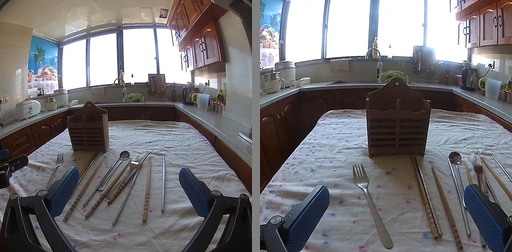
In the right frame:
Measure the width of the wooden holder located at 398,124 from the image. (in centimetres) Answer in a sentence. The physical width of the wooden holder located at 398,124 comes out to 14.4 centimetres.
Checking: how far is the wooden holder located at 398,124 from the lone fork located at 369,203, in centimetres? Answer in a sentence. The Euclidean distance from the wooden holder located at 398,124 to the lone fork located at 369,203 measures 18.5 centimetres.
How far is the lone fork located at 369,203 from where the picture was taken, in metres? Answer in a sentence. The camera sees the lone fork located at 369,203 at a depth of 0.254 metres.
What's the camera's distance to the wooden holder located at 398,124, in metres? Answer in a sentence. The estimated depth of the wooden holder located at 398,124 from the camera is 0.365 metres.
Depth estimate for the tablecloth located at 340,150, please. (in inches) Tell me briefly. The depth of the tablecloth located at 340,150 is 16.1 inches.
